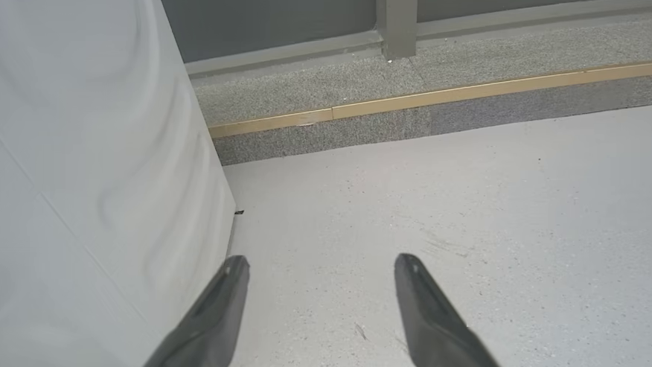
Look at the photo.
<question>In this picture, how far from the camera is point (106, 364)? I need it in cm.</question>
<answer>roughly 33.9 cm</answer>
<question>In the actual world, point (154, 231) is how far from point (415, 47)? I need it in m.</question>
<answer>roughly 0.835 m</answer>
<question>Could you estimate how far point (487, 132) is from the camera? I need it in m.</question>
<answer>roughly 0.922 m</answer>
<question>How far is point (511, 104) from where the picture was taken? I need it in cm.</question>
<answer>roughly 91.0 cm</answer>
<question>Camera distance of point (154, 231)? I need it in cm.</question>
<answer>roughly 43.7 cm</answer>
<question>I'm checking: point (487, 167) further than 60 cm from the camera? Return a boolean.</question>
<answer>true</answer>
